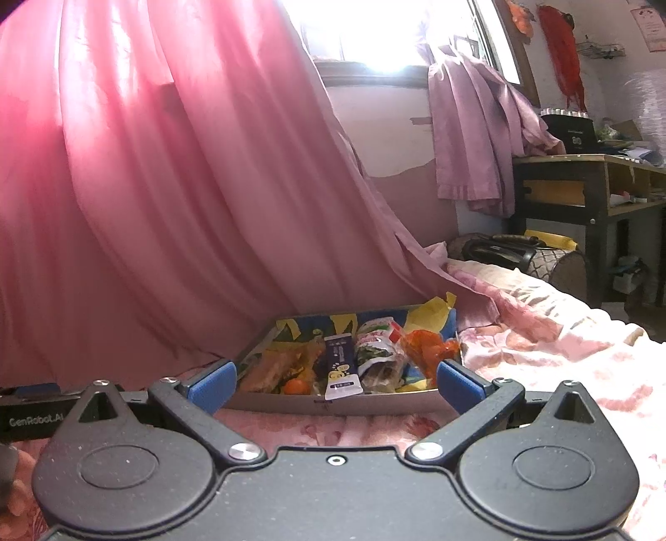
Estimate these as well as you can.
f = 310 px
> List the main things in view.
Pink curtain, window, bed, box of packaged snacks, desk, bag, gripper
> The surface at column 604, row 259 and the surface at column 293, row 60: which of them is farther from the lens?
The surface at column 604, row 259
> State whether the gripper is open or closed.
The gripper is open.
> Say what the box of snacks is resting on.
The bed with the pink patterned cover
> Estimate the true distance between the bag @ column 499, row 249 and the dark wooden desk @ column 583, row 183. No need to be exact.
31 centimeters
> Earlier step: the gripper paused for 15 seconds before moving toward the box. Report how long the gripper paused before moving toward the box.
The gripper paused for 15 seconds.
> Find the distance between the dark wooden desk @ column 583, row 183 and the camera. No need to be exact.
57 centimeters
